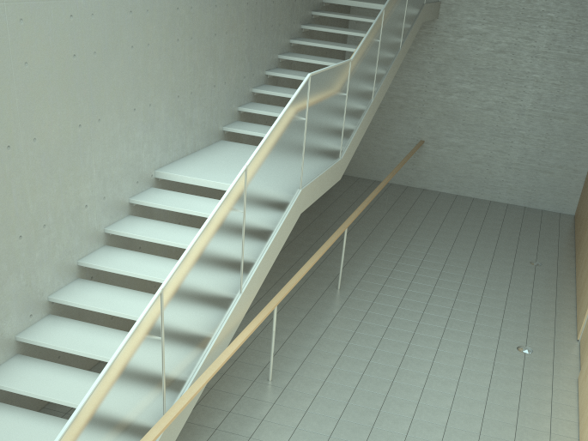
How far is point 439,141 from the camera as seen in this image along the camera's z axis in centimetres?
1466

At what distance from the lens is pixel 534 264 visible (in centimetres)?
1132

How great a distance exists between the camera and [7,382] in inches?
218

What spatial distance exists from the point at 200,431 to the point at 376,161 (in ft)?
31.7

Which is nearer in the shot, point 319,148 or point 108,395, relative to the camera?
point 108,395

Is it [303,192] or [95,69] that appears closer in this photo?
[95,69]

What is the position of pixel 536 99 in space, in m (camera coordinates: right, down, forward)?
(4.25, -2.01, 13.98)

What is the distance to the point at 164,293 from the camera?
485 cm

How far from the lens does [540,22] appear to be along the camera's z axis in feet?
45.0

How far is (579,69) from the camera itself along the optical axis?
13.7 m

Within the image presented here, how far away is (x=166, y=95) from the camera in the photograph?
318 inches

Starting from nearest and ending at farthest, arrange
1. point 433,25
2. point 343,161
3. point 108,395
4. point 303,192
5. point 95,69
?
point 108,395 < point 95,69 < point 303,192 < point 343,161 < point 433,25

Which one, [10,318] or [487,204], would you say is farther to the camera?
[487,204]

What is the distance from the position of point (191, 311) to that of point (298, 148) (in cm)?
246

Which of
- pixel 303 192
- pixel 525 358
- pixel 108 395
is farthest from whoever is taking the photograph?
pixel 525 358

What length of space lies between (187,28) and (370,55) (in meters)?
2.31

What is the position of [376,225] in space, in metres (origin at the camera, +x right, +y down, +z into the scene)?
(1.34, 0.09, 12.44)

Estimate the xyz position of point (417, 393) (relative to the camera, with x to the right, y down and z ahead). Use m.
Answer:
(1.24, 1.67, 7.19)

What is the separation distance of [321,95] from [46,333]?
3532 millimetres

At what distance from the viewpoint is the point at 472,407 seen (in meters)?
7.02

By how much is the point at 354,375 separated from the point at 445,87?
26.9ft

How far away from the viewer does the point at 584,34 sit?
13.5 metres

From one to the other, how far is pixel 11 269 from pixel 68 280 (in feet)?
2.64
